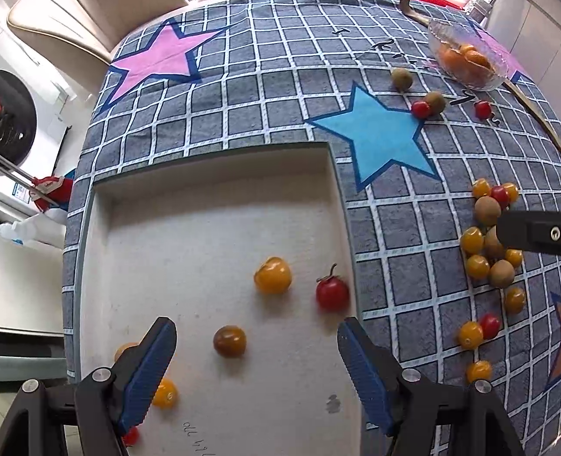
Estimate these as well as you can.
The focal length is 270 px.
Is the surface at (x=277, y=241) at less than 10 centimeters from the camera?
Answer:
no
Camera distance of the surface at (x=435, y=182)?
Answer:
21.5 centimeters
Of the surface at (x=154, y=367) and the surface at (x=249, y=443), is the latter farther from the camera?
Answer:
yes
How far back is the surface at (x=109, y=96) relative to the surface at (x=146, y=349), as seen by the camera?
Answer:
22.2 centimeters
